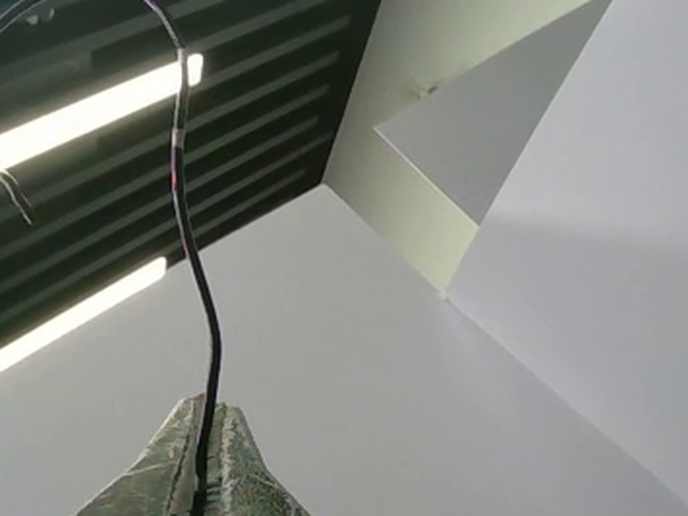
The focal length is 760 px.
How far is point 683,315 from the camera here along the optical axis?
97.5cm

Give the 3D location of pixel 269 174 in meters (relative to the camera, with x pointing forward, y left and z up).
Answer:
(3.421, 0.343, 0.373)

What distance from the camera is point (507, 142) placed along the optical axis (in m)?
1.409

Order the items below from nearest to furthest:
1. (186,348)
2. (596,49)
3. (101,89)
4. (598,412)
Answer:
(596,49) → (186,348) → (598,412) → (101,89)

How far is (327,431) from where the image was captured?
1.016 m

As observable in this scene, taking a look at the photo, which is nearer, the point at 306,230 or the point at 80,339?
the point at 80,339

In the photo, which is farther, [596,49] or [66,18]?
[66,18]

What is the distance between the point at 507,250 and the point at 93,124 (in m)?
1.444

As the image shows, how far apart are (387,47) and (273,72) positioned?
1.869 feet

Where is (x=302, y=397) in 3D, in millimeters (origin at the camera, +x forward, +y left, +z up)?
(1041, 59, -194)

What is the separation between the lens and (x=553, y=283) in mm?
1087

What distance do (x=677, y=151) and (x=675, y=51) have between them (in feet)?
0.366

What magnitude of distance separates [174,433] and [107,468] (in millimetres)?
855

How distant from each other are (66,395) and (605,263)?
72.0 cm

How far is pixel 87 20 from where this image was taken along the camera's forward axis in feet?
6.397

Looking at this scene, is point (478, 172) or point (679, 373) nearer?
point (679, 373)

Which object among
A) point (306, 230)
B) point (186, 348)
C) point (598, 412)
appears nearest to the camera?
point (186, 348)

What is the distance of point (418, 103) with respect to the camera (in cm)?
143.9

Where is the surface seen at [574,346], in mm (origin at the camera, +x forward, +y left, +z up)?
(1109, -324, -128)

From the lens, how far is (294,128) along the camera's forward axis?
3.303m

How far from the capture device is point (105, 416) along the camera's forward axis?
941 mm

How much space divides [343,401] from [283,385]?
86 millimetres

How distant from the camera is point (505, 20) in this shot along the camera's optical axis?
2769 mm
